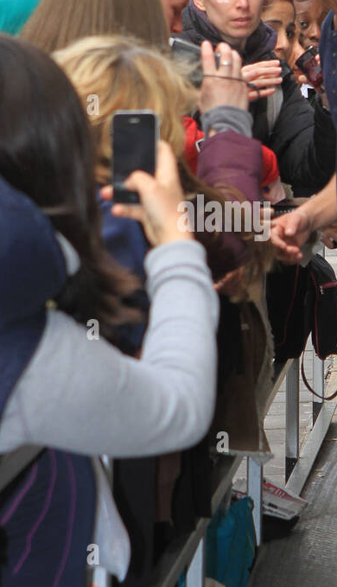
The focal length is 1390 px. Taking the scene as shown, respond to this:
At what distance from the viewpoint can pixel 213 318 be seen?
6.92 feet

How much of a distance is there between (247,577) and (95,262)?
2548mm

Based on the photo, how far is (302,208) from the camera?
3.69 metres

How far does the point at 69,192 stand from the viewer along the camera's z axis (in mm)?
1917

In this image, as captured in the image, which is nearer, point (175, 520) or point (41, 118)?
point (41, 118)

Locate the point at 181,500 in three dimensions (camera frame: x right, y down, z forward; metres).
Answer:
(0.03, 0.45, 3.04)

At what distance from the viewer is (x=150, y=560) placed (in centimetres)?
284

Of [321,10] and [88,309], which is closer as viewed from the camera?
[88,309]

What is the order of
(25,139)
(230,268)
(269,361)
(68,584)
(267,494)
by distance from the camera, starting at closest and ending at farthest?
(25,139) → (68,584) → (230,268) → (269,361) → (267,494)

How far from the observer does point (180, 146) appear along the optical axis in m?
2.53

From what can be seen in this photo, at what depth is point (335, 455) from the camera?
19.6 feet

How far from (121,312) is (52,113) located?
36 cm

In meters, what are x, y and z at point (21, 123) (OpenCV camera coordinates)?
(-0.20, -0.23, 1.85)

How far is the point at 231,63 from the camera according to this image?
3.09 m

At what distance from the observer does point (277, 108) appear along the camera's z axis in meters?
4.20

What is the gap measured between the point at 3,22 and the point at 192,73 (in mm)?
647

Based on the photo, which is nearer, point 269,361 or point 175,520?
point 175,520

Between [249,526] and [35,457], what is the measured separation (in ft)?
7.40

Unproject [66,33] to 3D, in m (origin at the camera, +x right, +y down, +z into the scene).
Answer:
(-0.21, -0.53, 2.81)

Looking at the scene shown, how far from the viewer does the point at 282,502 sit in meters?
4.97

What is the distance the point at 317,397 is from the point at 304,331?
1.31 meters

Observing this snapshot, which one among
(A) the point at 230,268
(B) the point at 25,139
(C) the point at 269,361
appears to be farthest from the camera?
(C) the point at 269,361

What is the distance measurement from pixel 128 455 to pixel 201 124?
1330 millimetres
